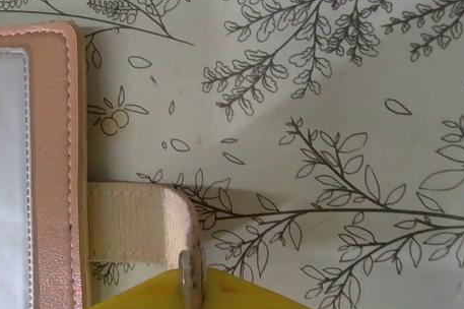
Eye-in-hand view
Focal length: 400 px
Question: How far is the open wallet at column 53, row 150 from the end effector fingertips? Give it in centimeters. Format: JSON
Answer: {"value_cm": 4.9}

